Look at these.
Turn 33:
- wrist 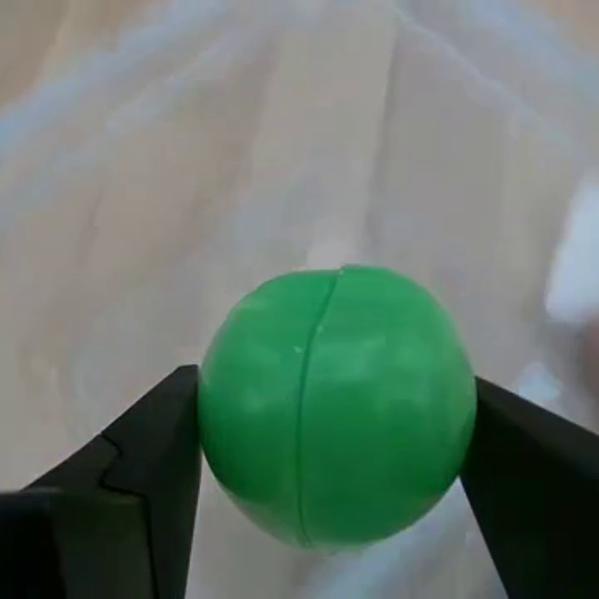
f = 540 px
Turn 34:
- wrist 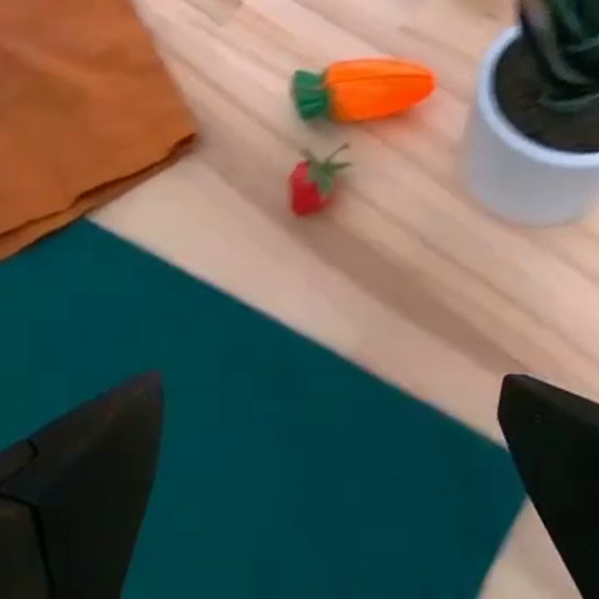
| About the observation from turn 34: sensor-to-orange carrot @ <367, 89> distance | 34.3 cm |
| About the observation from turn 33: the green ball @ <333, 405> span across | 4.4 cm |
